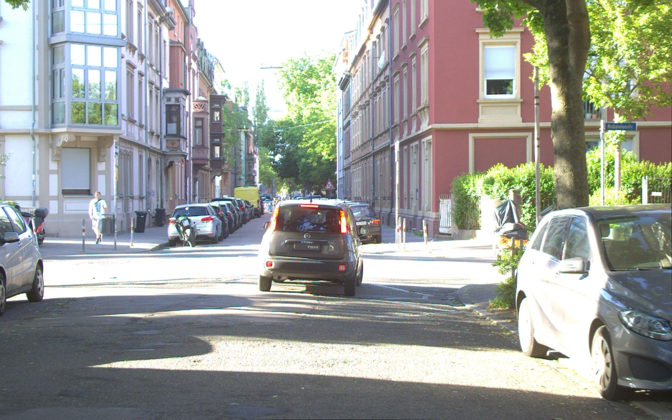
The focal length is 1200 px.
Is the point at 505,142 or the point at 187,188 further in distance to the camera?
the point at 187,188

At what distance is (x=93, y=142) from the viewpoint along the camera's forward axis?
45514 millimetres

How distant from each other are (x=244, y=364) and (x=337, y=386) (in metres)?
1.60

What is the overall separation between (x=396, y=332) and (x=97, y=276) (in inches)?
444

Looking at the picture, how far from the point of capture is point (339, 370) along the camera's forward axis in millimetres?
10886

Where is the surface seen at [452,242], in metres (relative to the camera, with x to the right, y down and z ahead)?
(3.79, 1.17, 38.20)

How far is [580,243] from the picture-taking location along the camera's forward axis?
1131cm

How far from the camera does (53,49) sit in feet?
146

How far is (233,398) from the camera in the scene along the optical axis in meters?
9.04

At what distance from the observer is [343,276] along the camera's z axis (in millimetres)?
19002

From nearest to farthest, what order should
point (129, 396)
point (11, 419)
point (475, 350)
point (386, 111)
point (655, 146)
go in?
point (11, 419)
point (129, 396)
point (475, 350)
point (655, 146)
point (386, 111)

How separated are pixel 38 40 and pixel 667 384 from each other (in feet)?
126

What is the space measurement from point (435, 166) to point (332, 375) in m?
35.7

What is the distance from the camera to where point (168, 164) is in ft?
206

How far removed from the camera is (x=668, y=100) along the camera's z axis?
3332cm

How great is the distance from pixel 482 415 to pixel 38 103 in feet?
125

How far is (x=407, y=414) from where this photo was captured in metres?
8.81

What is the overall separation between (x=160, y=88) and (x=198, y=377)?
50.2 metres

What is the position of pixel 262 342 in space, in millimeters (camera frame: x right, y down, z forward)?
(-768, 1457, 12896)

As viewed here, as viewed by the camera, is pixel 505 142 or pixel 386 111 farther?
pixel 386 111

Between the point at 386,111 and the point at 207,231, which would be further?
the point at 386,111

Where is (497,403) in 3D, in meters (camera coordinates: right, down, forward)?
(1.30, 1.56, 9.54)

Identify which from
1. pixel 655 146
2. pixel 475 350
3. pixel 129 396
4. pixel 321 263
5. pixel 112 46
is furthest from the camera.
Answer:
pixel 112 46
